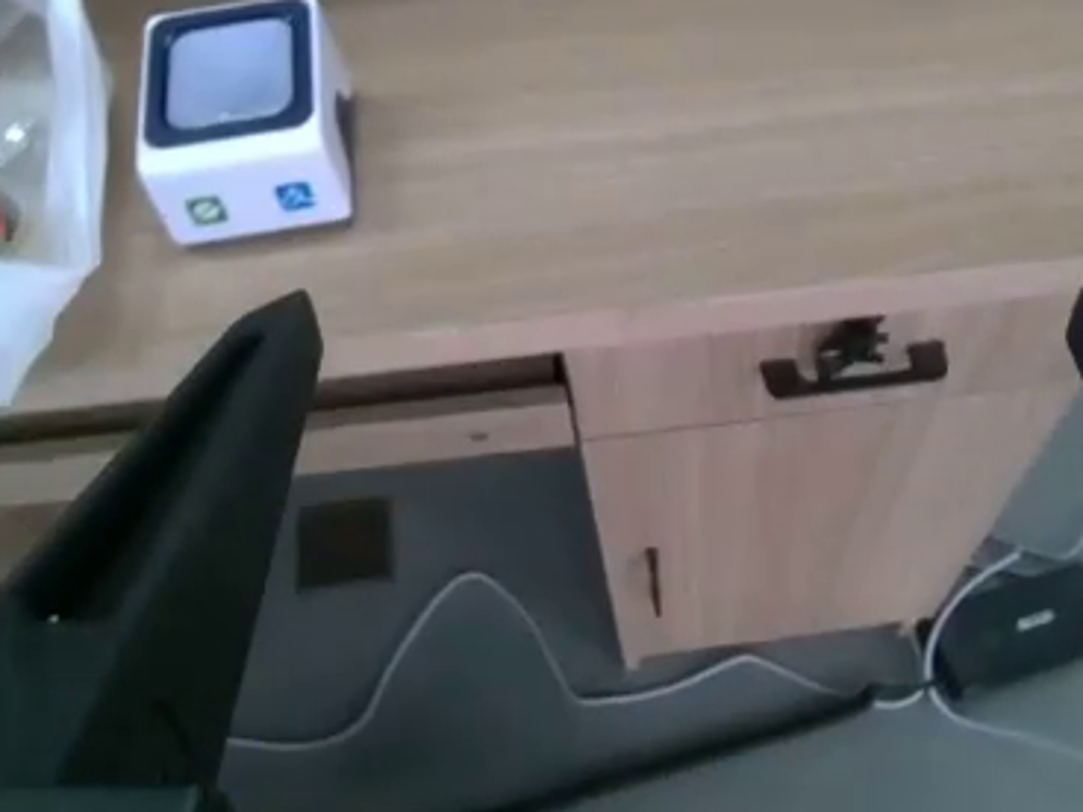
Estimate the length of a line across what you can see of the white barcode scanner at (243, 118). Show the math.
Physical span ≈ 11.8 cm
Opposite edges: (226, 7), (261, 234)
Span in the image = √((261 - 226)² + (234 - 7)²) = 230 px
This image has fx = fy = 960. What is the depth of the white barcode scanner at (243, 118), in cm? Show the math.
Distance from the camera = focal length × physical span / span in the image = 960 × 11.8 / 230 = 49.3 cm
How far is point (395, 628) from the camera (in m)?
1.12
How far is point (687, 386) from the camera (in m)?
0.54
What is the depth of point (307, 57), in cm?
47.1
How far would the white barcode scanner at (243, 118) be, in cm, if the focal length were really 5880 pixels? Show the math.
Distance from the camera = focal length × physical span / span in the image = 5880 × 11.8 / 230 = 301.7 cm
